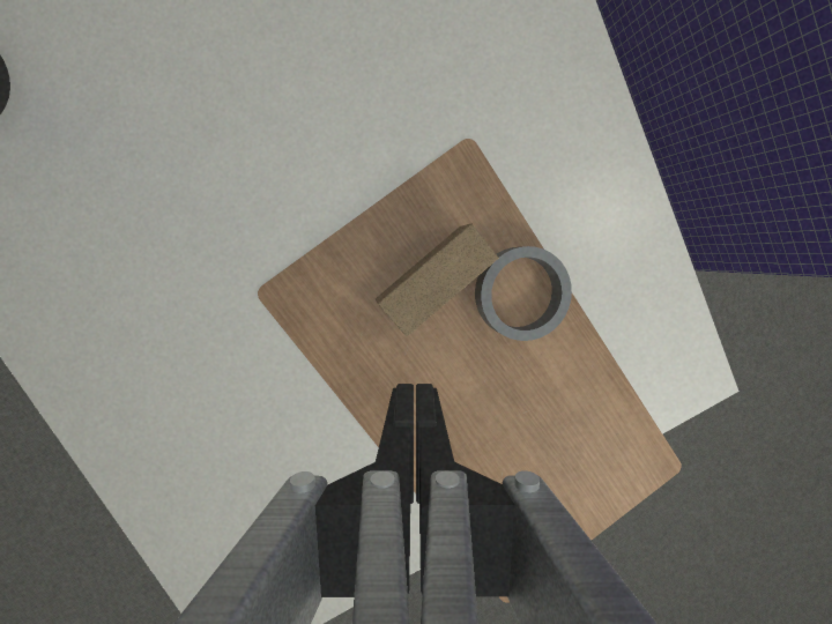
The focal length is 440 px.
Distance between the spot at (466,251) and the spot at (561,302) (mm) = 123
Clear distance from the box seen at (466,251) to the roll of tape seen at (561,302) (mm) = 5
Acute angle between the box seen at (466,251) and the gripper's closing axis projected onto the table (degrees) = 40
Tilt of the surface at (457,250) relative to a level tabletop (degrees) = 0
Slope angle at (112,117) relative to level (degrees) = 0
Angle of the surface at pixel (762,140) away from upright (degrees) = 0
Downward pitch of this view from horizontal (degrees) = 79
